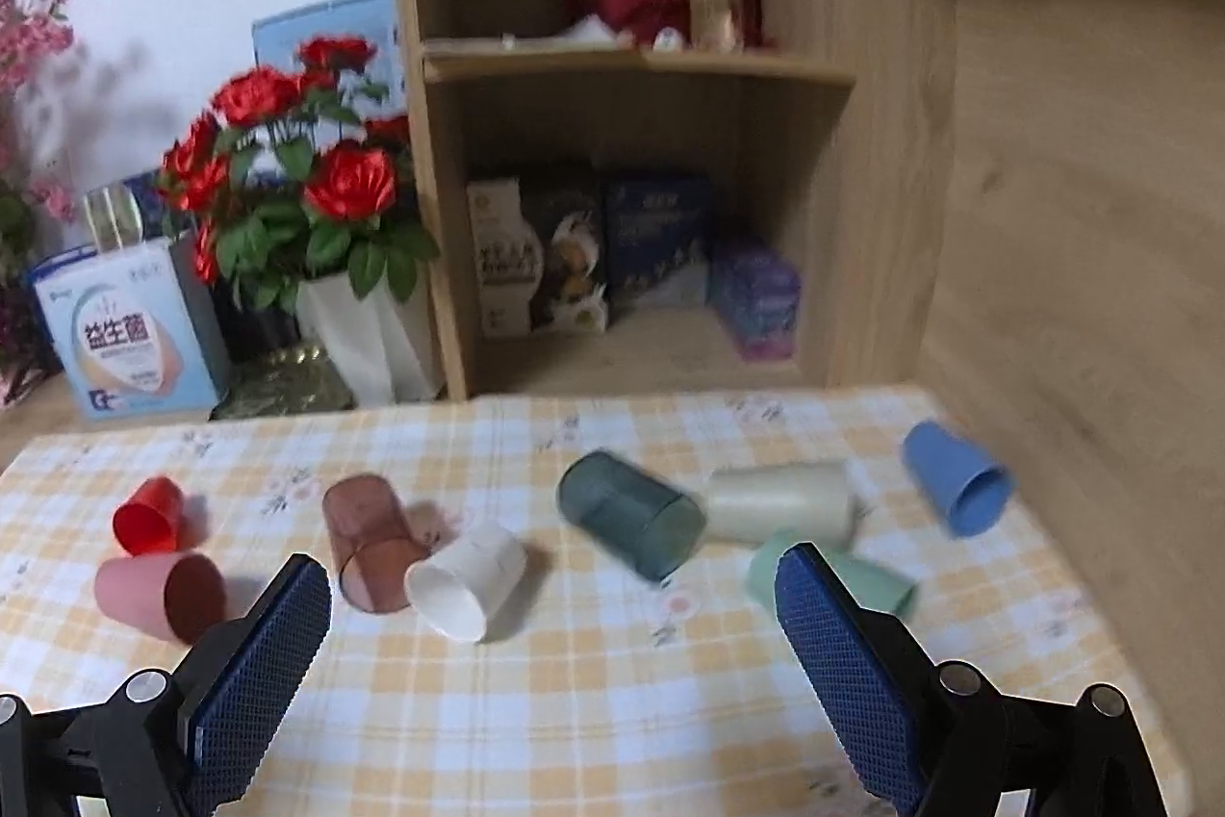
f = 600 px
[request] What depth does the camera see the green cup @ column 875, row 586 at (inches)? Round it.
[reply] ~12 in.
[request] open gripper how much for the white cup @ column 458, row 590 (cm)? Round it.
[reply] ~5 cm.
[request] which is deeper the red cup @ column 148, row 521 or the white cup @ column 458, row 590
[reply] The red cup.
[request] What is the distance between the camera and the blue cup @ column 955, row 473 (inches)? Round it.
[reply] ~16 in.
